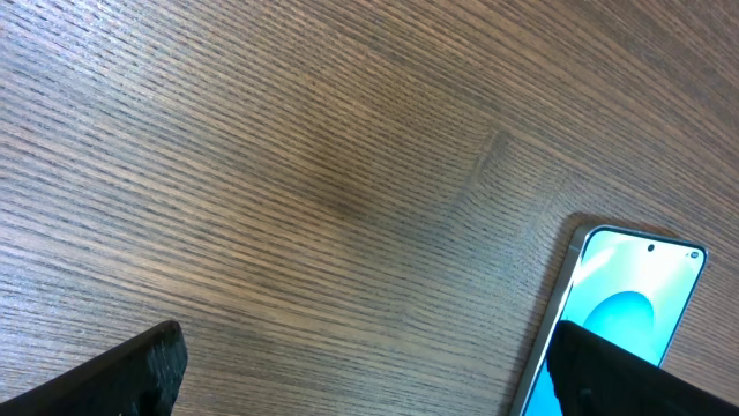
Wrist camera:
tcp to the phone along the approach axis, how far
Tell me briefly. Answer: Roughly 0.061 m ahead of the tips.
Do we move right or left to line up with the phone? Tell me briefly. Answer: Looks like right.
